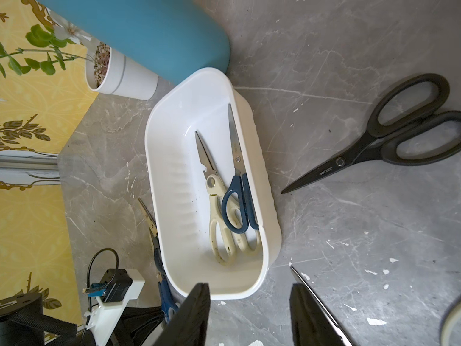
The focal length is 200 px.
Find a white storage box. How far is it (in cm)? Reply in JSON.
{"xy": [193, 108], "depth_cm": 29.6}
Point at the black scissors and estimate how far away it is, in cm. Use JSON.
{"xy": [421, 119], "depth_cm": 18.1}
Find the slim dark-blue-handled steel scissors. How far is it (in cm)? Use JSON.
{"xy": [240, 185], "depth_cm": 25.9}
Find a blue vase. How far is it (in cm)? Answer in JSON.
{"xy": [165, 32], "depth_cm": 21.0}
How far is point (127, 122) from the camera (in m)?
0.441
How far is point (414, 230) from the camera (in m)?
0.185
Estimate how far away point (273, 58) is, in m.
0.261
